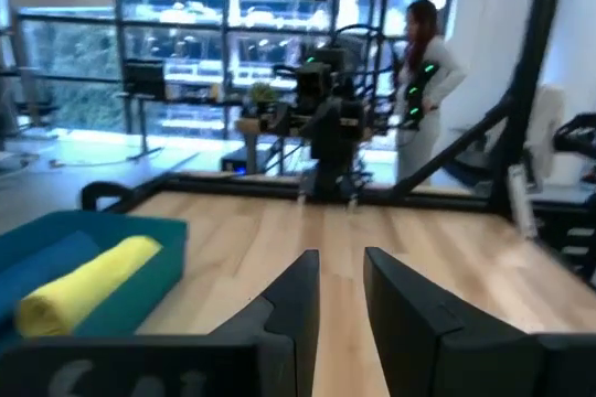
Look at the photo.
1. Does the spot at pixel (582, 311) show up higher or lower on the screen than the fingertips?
lower
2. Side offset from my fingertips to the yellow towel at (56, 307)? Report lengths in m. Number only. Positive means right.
-0.228
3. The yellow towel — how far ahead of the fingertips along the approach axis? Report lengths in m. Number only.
0.160
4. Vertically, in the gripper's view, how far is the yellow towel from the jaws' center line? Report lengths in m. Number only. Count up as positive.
-0.135
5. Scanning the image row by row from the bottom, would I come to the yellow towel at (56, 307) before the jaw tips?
yes
